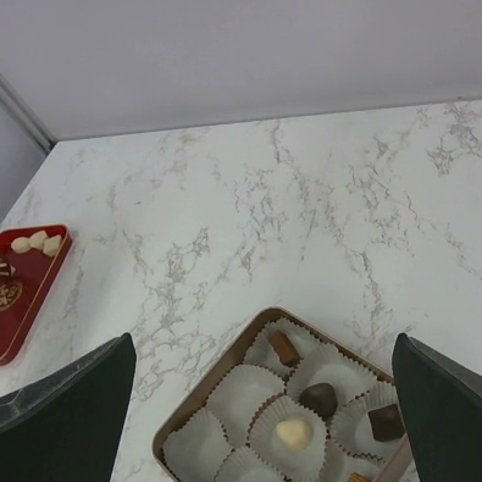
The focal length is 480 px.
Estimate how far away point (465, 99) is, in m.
0.645
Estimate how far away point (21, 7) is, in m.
0.730
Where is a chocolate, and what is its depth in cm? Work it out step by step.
Pixel: (387, 427)
Edge pixels: (382, 407), (390, 439)
Size in pixels = √((390 − 382)² + (439 − 407)²) = 33 px
Real size ≈ 2.7 cm
Depth = focal length × real size ÷ size in pixels = 480 × 2.7 ÷ 33 = 39.3 cm
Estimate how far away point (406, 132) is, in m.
0.636
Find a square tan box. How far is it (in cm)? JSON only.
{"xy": [395, 465], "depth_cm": 37.3}
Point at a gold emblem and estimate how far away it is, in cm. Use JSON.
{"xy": [10, 291], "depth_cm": 71.9}
